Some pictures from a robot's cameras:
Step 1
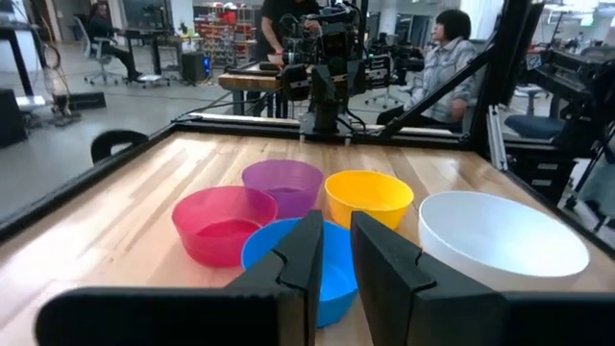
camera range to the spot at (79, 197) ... 0.450 m
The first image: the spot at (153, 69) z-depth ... 4.551 m
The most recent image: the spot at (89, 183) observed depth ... 0.483 m
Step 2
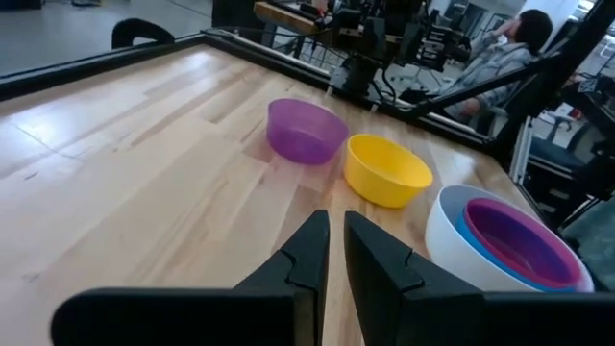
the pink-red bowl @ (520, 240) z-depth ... 0.376 m
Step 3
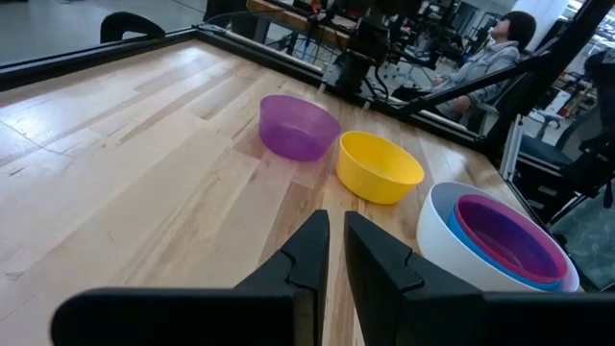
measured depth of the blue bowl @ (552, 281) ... 0.290 m
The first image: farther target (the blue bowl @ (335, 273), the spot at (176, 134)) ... the spot at (176, 134)
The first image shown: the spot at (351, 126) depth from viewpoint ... 0.811 m
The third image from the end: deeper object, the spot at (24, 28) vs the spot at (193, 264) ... the spot at (24, 28)
